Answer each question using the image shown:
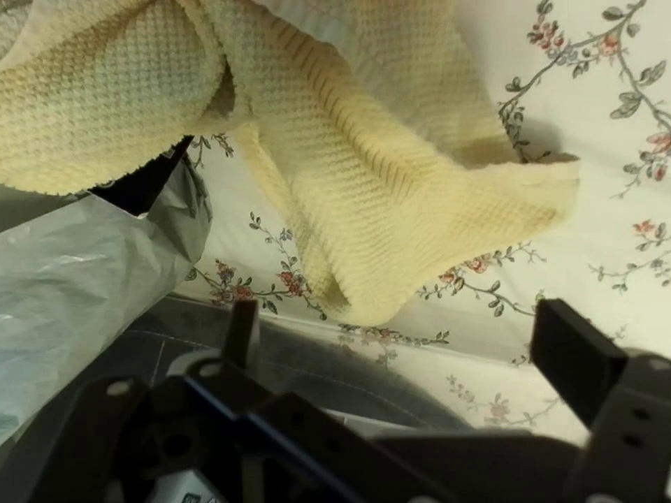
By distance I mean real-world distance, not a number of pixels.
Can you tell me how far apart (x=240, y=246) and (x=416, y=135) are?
18.2cm

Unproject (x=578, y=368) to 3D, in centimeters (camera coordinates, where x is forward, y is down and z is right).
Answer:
(13.9, 3.1, 6.3)

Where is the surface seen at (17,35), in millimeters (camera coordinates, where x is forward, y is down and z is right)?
(193, -84, -124)

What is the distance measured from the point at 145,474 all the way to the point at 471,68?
0.260 metres

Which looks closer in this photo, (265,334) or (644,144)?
(644,144)

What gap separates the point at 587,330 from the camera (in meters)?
0.138

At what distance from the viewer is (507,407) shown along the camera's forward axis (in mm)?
433

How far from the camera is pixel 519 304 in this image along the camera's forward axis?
0.376 meters

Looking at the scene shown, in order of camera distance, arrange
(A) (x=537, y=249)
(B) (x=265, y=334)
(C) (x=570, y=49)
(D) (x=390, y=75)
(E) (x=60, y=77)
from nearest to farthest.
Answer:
(E) (x=60, y=77) < (D) (x=390, y=75) < (C) (x=570, y=49) < (A) (x=537, y=249) < (B) (x=265, y=334)

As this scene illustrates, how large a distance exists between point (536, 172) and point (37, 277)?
0.287 m

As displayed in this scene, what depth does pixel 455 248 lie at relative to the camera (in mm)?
362

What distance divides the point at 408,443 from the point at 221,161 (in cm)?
29.8

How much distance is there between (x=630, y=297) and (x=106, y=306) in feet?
1.089

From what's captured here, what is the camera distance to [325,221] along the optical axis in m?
0.278

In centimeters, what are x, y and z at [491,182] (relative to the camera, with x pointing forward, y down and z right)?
(32.3, -4.2, 9.6)

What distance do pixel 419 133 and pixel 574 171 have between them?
11.1 cm

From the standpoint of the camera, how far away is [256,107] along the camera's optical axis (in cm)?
23.0

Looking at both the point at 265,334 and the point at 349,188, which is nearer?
the point at 349,188

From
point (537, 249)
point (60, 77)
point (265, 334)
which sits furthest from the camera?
point (265, 334)

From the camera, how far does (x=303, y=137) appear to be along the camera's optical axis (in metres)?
0.244

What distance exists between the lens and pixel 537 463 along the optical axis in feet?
0.298

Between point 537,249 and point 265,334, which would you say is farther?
point 265,334

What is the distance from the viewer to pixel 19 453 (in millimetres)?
300
